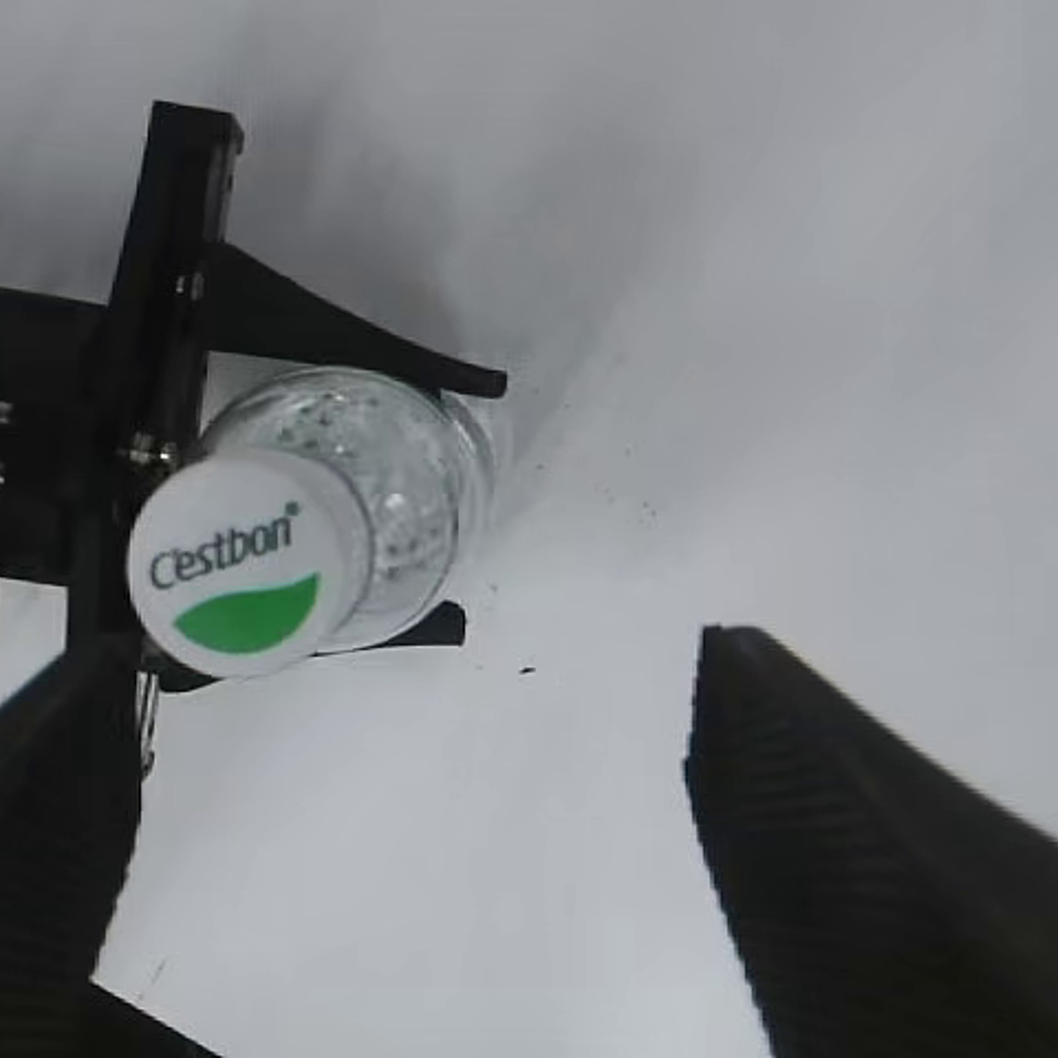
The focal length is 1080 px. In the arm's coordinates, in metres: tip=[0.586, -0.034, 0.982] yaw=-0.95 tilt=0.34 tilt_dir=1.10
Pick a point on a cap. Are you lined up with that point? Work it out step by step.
Cap: at (243, 578)
Spot straight below the gripper: (512, 487)
Error right in the picture ~ -0.028 m
Error up in the picture ~ 0.009 m, ignoring height (the point only appears below the landing spot because of the viewpoint)
Picture right, in the arm's axes = (cos(yaw), sin(yaw)) = (cos(-0.95), sin(-0.95)) = (0.582, -0.813)
Picture up, in the arm's axes = (-sin(yaw), cos(yaw)) = (0.813, 0.582)
Move = error right * picture right + error up * picture up = -0.028 * (0.582, -0.813) + 0.009 * (0.813, 0.582) = (-0.009, 0.028) m
New position = tip + move = (0.586, -0.034) + (-0.009, 0.028) = (0.577, -0.006) m
Distance to move = sqrt((-0.009)**2 + 0.028**2) = 0.029 m
Lined up (within 0.02 m)? 0.029 >= 0.02, so no
